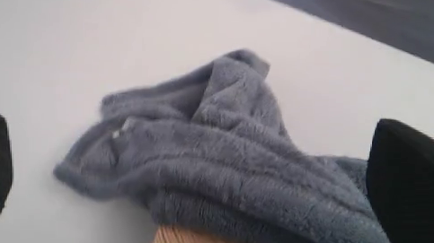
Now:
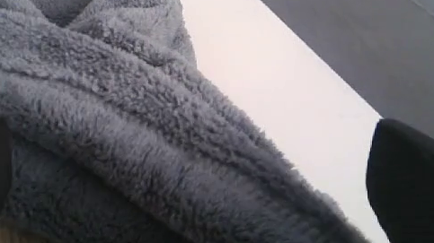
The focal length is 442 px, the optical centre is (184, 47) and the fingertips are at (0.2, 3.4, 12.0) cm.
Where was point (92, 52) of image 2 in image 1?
[194, 135]
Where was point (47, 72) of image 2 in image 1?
[178, 152]
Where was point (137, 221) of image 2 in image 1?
[233, 213]
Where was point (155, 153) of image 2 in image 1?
[229, 179]
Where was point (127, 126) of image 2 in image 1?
[215, 169]
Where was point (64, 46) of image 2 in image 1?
[183, 134]
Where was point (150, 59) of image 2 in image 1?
[227, 125]
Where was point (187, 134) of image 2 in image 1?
[243, 163]
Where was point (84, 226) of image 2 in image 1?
[213, 221]
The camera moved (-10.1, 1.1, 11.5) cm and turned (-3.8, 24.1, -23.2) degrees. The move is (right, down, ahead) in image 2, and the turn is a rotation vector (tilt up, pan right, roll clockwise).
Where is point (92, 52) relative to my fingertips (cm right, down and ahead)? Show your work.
Same point in image 1: (194, 135)
Lens distortion: small
Without the rotation = (194, 135) rotated by (3.8, -24.1, 23.2) degrees = (-30, 69)
Disparity in x = -30 − 92 = -122 px
Pixels from centre = -30 − 184 = -214 px
Depth = (focal length × move right − pixels from centre × move ahead) / disparity = (442 × (-10.1) − (-214) × 11.5) / (-122) = (-4464.2 − (-2461)) / (-122) = -2003.2 / (-122) = 16.4 cm
Right of the camera = (x − centre x) × depth / focal length = (92 − 184) × 16.4 / 442 = -3.4 cm
Down from the camera = (y − centre y) × depth / focal length = (52 − 47) × 16.4 / 442 = 0.2 cm
Offset = (right, down, depth) − fingertips = (-3.4, 0.2, 16.4) − (0.2, 3.4, 12.0) = (-3.6, -3.2, 4.4) cm
Between the fingers? no
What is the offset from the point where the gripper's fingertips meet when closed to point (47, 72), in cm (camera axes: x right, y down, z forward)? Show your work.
Same point in image 1: (178, 152)
Lens distortion: small
Without the rotation = (178, 152) rotated by (3.8, -24.1, 23.2) degrees = (-56, 80)
Disparity in x = -56 − 47 = -103 px
Pixels from centre = -56 − 184 = -240 px
Depth = (focal length × move right − pixels from centre × move ahead) / disparity = (442 × (-10.1) − (-240) × 11.5) / (-103) = (-4464.2 − (-2760)) / (-103) = -1704.2 / (-103) = 16.5 cm
Right of the camera = (x − centre x) × depth / focal length = (47 − 184) × 16.5 / 442 = -5.1 cm
Down from the camera = (y − centre y) × depth / focal length = (72 − 47) × 16.5 / 442 = 0.9 cm
Offset = (right, down, depth) − fingertips = (-5.1, 0.9, 16.5) − (0.2, 3.4, 12.0) = (-5.3, -2.5, 4.5) cm
Between the fingers? no
